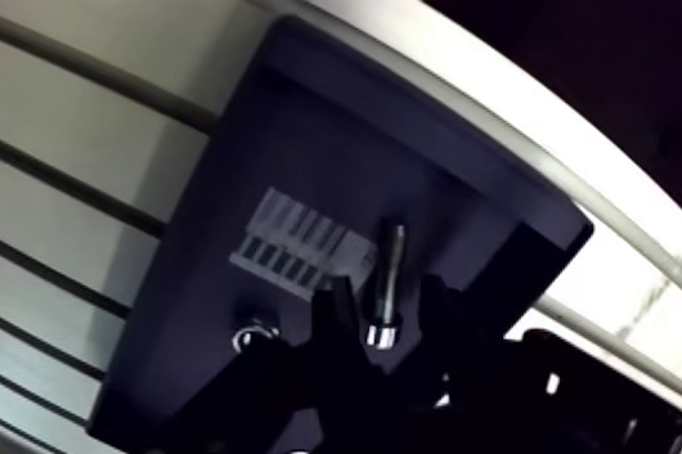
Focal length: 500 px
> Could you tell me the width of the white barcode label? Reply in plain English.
5.0 cm wide.
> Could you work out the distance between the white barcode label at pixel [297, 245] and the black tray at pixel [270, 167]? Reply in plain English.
Somewhere around 3.2 cm.
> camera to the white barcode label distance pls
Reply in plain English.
18.5 cm.
